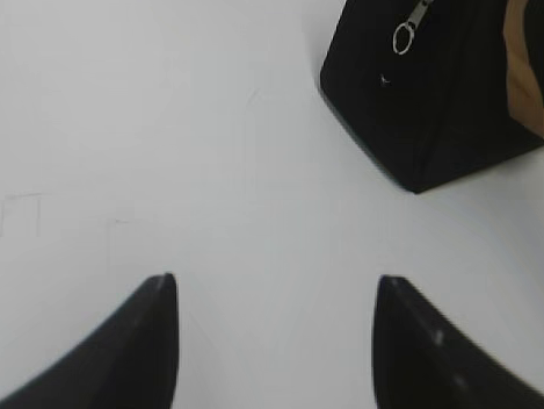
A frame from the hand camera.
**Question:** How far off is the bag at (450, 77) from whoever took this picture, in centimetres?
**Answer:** About 36.8 cm from the camera.

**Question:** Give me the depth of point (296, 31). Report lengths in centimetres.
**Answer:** About 59.1 cm.

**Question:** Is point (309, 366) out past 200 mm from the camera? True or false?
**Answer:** true

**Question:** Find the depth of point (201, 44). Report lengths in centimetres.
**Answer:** The camera is 56.7 cm from point (201, 44).

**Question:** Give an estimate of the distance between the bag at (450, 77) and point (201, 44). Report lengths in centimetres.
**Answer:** Around 28.5 cm.

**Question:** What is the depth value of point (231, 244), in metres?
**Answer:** The camera is 0.423 m from point (231, 244).

